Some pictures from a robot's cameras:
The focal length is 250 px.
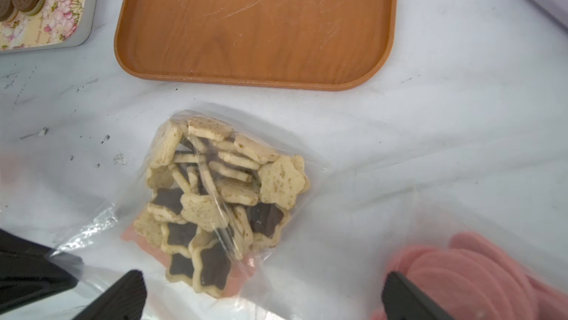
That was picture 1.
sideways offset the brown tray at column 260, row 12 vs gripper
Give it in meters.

0.005 to the left

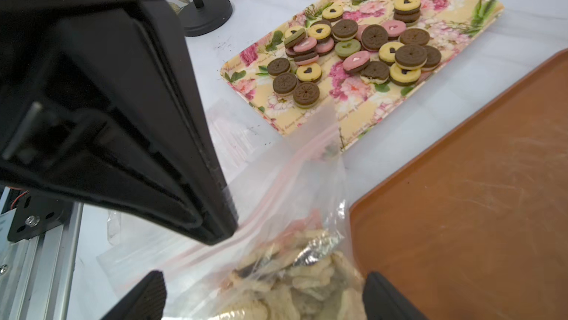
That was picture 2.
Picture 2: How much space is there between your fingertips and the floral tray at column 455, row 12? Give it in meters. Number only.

0.388

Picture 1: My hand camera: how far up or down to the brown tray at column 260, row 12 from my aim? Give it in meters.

0.090 up

